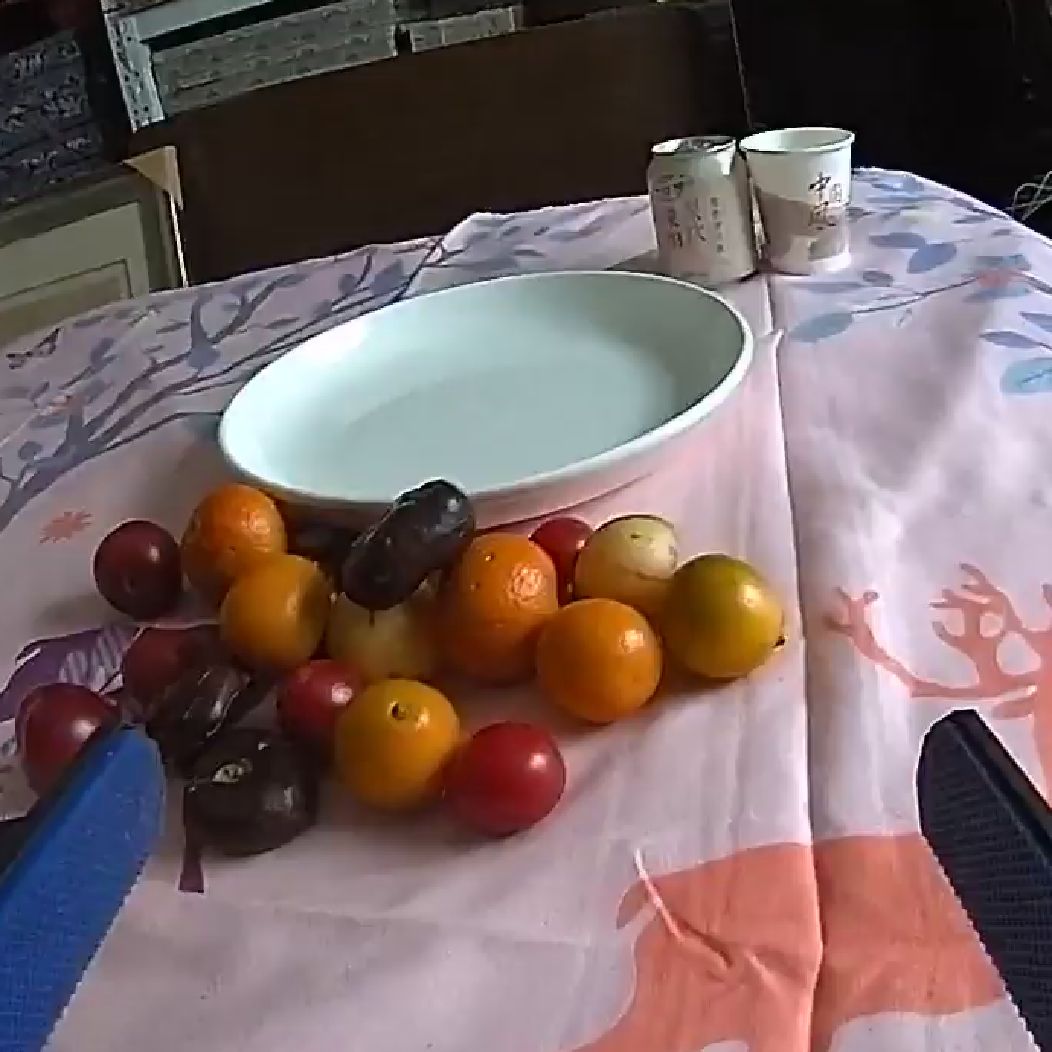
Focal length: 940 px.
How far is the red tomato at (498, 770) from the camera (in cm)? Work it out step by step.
Actual span ≈ 2.9 cm
Edge pixels: (468, 739), (545, 817)
Apparent span = √((545 − 468)² + (817 − 739)²) = 110 px
Depth = focal length × actual span ÷ apparent span = 940 × 2.9 ÷ 110 = 24.8 cm
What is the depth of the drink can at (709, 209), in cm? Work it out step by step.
Actual span ≈ 6.3 cm
Edge pixels: (652, 218), (750, 204)
Apparent span = √((750 − 652)² + (218 − 204)²) = 99 px
Depth = focal length × actual span ÷ apparent span = 940 × 6.3 ÷ 99 = 59.8 cm
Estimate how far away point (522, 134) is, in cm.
132.2
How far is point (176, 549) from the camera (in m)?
0.369
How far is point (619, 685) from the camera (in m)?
0.264
